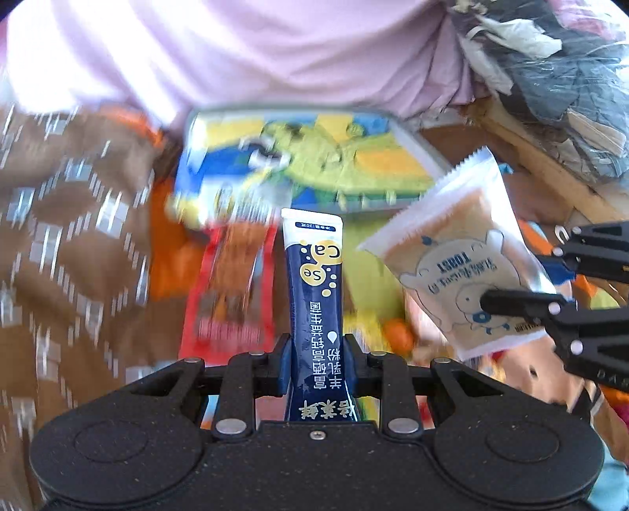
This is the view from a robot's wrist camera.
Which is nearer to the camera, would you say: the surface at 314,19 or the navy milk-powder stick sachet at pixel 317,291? That's the navy milk-powder stick sachet at pixel 317,291.
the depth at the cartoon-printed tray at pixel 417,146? Its depth is about 0.428 metres.
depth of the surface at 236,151 Maybe 0.360 metres.
